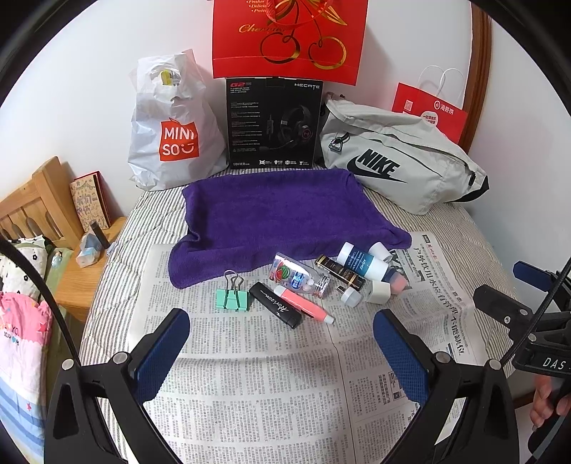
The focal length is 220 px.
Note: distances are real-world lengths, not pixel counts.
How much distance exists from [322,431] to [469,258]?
17.69 inches

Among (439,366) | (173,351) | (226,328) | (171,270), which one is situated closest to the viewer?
(439,366)

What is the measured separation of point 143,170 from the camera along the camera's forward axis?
408mm

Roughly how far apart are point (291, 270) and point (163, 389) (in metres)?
0.22

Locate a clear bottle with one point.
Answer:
[298,275]

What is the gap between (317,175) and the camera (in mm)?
458

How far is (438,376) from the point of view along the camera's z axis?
53 mm

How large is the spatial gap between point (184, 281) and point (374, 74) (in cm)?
65.8

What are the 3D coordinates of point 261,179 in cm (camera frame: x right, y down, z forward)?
(-4.4, -14.3, 44.0)

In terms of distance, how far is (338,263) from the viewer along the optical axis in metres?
0.32

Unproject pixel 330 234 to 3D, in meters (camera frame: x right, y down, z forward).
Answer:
(0.083, -0.023, 0.371)

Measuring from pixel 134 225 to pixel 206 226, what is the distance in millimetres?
170

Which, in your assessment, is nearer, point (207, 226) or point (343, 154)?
point (207, 226)

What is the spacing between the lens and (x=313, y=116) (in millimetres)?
430

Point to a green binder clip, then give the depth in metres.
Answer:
(232, 298), 0.276 metres

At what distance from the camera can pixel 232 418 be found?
0.18m

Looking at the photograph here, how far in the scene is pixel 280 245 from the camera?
1.008 feet

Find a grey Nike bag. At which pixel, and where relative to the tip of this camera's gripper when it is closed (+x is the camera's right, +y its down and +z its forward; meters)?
(396, 157), offset (0.246, -0.229, 0.264)

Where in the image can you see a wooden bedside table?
(75,285)

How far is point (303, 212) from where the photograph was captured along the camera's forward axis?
407mm

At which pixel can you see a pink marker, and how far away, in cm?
(306, 306), 27.1 cm

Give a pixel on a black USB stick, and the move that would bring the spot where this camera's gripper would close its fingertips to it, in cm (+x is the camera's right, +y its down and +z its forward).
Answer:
(274,308), offset (-0.9, 4.2, 13.8)

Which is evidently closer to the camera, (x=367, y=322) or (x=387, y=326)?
(x=387, y=326)
